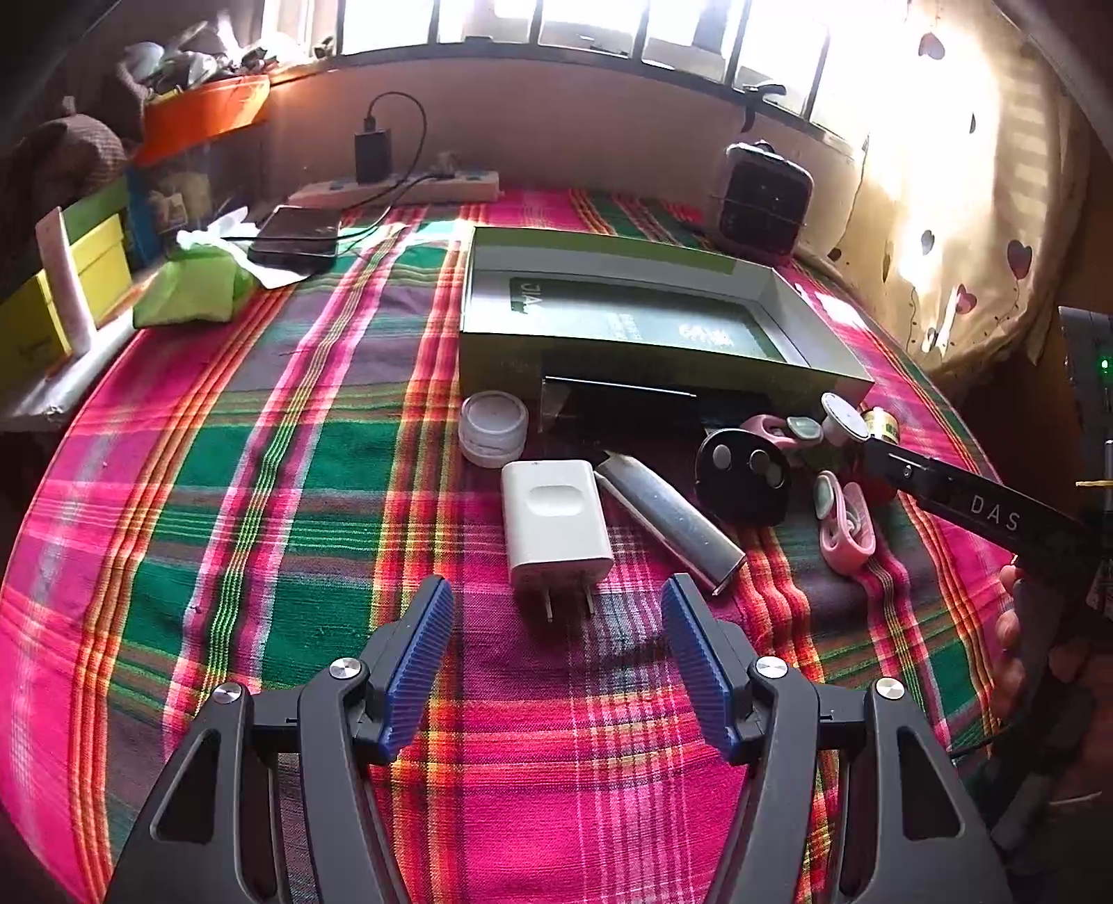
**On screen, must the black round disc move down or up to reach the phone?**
Up.

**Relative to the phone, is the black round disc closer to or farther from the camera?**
Closer.

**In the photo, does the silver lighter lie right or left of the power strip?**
Right.

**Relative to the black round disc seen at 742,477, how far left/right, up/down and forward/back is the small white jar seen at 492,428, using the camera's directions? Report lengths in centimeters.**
10.1 cm left, 1.8 cm up, 0.6 cm back.

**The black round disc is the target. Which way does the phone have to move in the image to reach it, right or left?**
Right.

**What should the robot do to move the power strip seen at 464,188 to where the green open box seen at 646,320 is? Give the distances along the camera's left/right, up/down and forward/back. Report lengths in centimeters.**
16.2 cm right, 22.3 cm down, 13.8 cm back.

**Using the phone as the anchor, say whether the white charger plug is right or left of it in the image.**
Right.

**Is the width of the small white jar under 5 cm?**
Yes.

